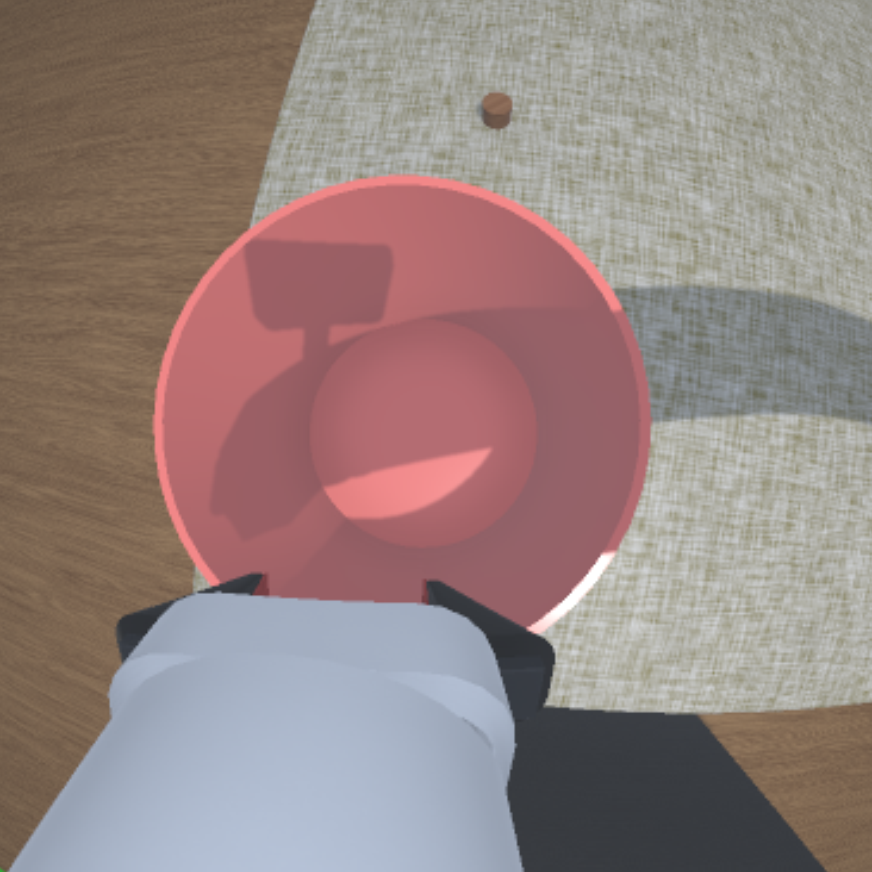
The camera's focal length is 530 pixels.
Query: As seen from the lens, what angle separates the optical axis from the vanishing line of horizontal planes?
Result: 87 degrees
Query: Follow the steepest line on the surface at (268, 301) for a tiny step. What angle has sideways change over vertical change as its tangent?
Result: 4 degrees
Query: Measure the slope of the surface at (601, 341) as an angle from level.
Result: 87 degrees
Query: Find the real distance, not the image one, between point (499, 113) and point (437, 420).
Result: 25.4 cm
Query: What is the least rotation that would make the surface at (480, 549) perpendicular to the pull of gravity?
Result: 82 degrees
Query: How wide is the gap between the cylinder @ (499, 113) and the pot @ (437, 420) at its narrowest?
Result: 16.8 cm
